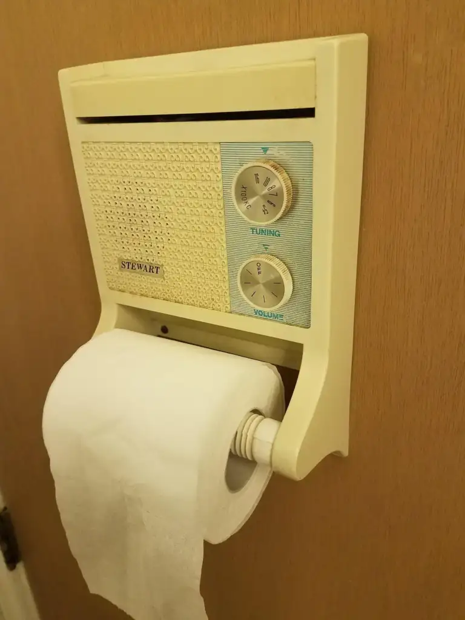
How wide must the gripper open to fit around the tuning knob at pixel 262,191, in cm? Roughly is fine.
4 centimetres
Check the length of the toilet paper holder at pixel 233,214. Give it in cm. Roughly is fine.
26 centimetres
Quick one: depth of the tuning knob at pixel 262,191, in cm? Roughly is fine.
47 centimetres
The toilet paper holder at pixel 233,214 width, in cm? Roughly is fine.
17 centimetres
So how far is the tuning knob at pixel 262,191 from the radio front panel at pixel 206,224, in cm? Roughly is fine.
5 centimetres
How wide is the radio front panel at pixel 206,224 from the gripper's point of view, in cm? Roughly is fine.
14 centimetres
